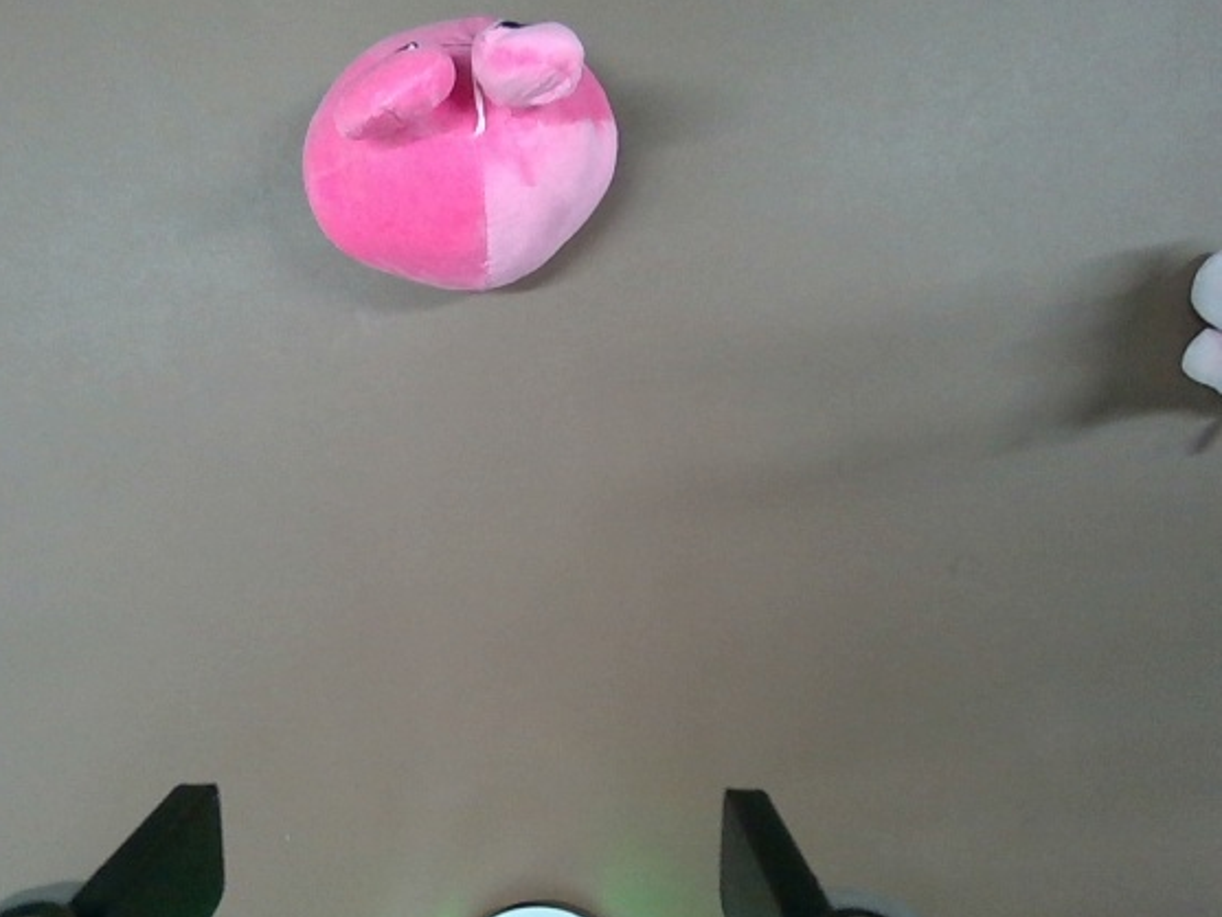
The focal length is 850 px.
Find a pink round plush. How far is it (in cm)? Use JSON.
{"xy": [464, 141], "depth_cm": 43.5}
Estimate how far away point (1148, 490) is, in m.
0.639
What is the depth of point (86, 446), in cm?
63.4
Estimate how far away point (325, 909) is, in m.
0.744
